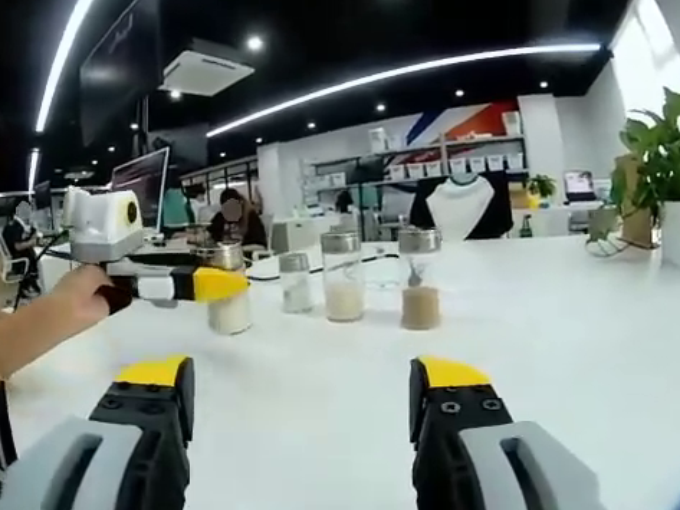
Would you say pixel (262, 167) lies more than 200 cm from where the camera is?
Yes.
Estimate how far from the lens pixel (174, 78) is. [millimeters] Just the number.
2555
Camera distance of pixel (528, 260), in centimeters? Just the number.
63
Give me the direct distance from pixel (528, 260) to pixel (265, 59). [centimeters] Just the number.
381
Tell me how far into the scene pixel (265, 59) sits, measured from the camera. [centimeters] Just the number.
318
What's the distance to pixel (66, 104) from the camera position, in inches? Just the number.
99
